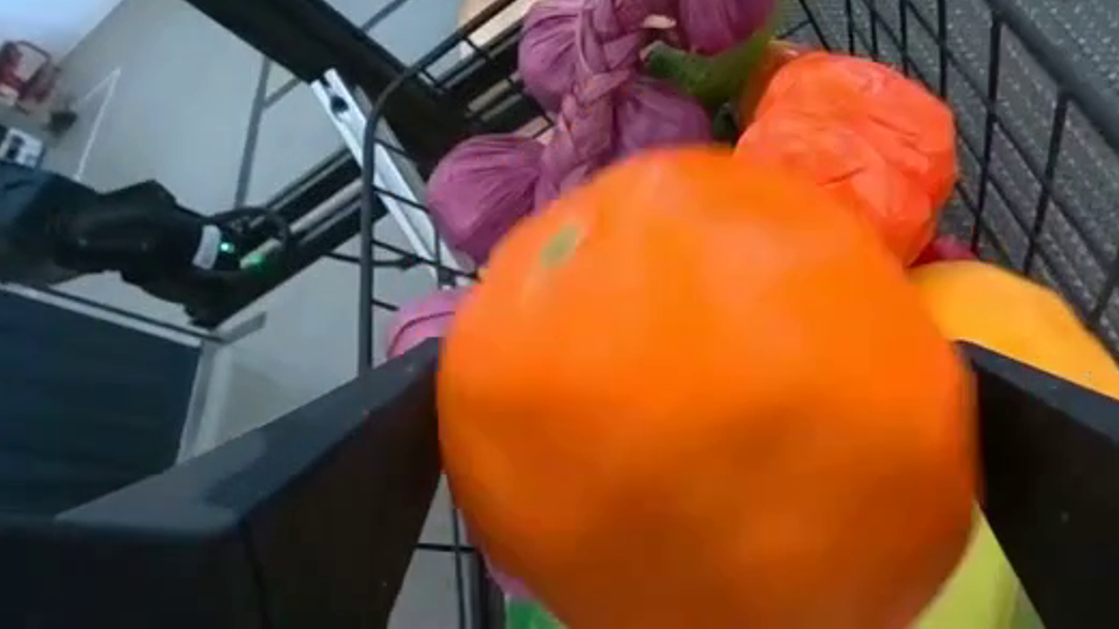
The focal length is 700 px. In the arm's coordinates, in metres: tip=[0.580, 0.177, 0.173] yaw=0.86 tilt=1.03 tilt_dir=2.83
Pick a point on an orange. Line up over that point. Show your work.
Orange: pixel (707, 391)
Spot straight below the gripper: (706, 367)
Gap right in the picture ≈ 0.014 m
Gap up in the picture ≈ -0.016 m
Picture right, in the arm's axes = (cos(yaw), sin(yaw)) = (cos(0.86), sin(0.86)) = (0.652, 0.758)
Picture up, in the arm's axes = (-sin(yaw), cos(yaw)) = (-0.758, 0.652)
Move = gap right * picture right + gap up * picture up = 0.014 * (0.652, 0.758) + (-0.016) * (-0.758, 0.652) = (0.021, 0.000) m
Target = tip + move = (0.580, 0.177) + (0.021, 0.000) = (0.601, 0.177) m
Distance to move = sqrt(0.021^2 + 0.000^2) = 0.021 m
Lined up before moving (within 0.02 m)? 0.021 >= 0.02, so no
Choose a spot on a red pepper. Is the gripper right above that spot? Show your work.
Red pepper: pixel (860, 147)
Spot straight below the gripper: (706, 367)
Gap right in the picture ≈ 0.021 m
Gap up in the picture ≈ 0.067 m
Picture right, in the arm's axes = (cos(yaw), sin(yaw)) = (cos(0.86), sin(0.86)) = (0.652, 0.758)
Picture up, in the arm's axes = (-sin(yaw), cos(yaw)) = (-0.758, 0.652)
Move = gap right * picture right + gap up * picture up = 0.021 * (0.652, 0.758) + 0.067 * (-0.758, 0.652) = (-0.037, 0.060) m
Target = tip + move = (0.580, 0.177) + (-0.037, 0.060) = (0.543, 0.237) m
Distance to move = sqrt((-0.037)^2 + 0.060^2) = 0.070 m
Lined up (within 0.02 m)? 0.070 >= 0.02, so no
